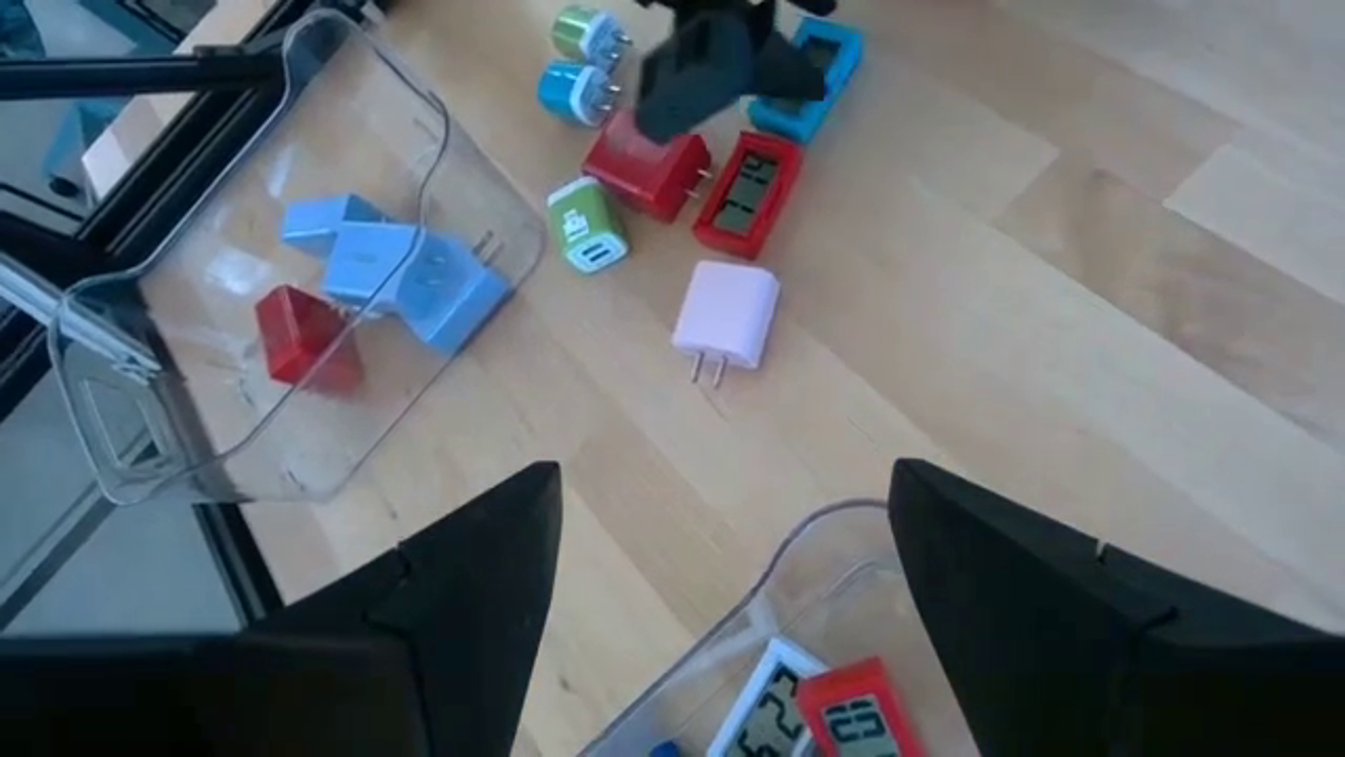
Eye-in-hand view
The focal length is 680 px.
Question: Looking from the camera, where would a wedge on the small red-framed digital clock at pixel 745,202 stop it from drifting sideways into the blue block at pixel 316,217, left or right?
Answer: left

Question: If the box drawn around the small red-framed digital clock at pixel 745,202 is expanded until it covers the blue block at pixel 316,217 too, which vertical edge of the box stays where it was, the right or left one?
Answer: right

